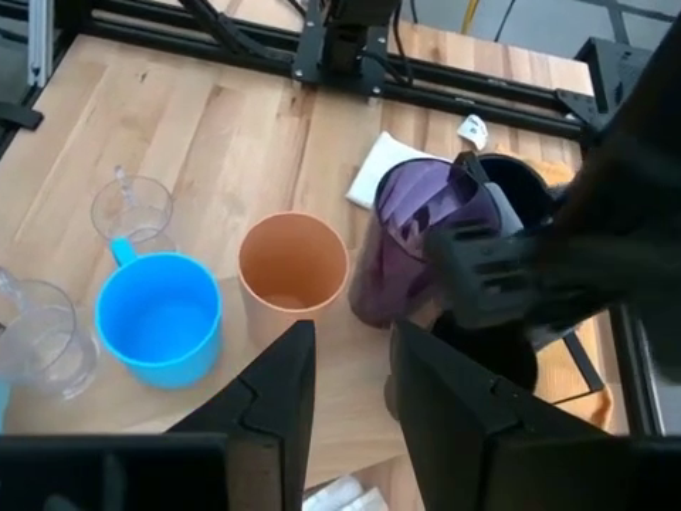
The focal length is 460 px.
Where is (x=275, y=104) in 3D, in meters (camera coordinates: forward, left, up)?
(0.612, 0.087, 0.202)

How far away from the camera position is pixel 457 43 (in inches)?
29.43

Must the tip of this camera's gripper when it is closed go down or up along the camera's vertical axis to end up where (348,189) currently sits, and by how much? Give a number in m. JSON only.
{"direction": "up", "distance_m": 0.100}

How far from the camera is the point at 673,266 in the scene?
0.196 m

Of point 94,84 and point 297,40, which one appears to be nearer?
point 94,84

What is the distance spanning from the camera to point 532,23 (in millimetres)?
2350

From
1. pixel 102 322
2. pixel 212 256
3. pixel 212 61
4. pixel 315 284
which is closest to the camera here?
pixel 102 322

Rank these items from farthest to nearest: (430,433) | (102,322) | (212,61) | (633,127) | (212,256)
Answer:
1. (212,61)
2. (212,256)
3. (102,322)
4. (633,127)
5. (430,433)

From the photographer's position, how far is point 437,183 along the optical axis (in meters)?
0.345

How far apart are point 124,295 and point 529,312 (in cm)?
28.4

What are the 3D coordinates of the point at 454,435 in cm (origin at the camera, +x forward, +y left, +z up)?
(6.9, -1.7, -2.7)

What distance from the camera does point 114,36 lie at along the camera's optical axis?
1.990 feet

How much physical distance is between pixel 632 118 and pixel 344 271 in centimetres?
18.6

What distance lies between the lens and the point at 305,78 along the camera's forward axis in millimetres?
616

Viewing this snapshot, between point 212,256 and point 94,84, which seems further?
point 94,84

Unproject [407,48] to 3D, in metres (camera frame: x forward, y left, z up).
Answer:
(0.716, -0.102, 0.318)

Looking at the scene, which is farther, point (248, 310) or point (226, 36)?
point (226, 36)

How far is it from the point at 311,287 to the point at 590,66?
1.064 meters

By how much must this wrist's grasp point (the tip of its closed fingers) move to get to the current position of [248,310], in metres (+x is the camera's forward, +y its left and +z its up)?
(0.224, 0.072, -0.021)

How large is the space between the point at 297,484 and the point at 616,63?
4.263ft

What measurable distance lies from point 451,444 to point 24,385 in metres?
0.394

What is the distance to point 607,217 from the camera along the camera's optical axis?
0.681 ft

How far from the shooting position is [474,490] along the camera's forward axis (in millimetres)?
64

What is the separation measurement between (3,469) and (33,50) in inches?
26.70

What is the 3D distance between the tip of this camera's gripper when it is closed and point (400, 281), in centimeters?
22.6

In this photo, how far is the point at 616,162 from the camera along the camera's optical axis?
0.196 m

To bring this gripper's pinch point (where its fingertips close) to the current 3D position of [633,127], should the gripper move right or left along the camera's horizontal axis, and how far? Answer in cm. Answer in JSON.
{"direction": "right", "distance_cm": 11.0}
